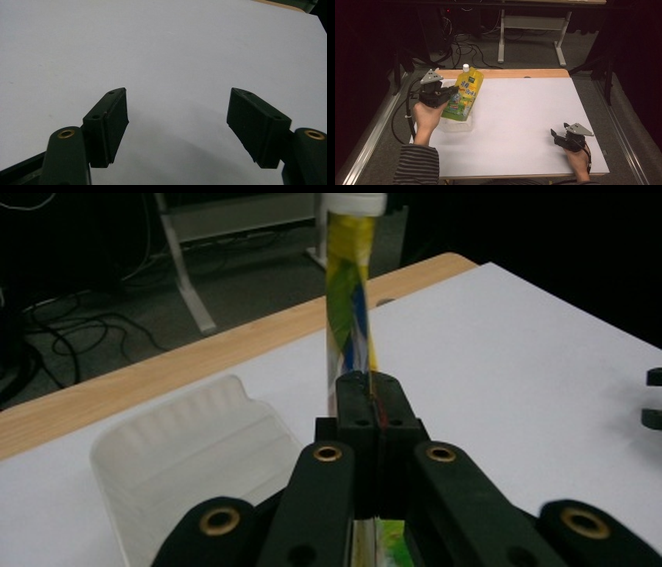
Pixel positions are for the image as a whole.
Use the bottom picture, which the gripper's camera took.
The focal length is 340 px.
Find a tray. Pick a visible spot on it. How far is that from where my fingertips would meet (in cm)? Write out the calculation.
Where the fingertips would meet: at (359, 402), depth ≈ 11.4 cm
Tray: at (193, 451), depth ≈ 30.7 cm
Forward = object depth − fingertip depth = 30.7 − 11.4 = 19.3 cm
Right of the fingertips ≈ -13.4 cm
Down from the fingertips ≈ 5.7 cm
Total distance = √(forward² + right² + down²) = √(19.3² + (-13.4)² + 5.7²) = 24.2 cm
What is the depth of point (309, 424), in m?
0.376
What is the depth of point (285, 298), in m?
1.635
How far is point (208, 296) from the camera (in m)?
1.608
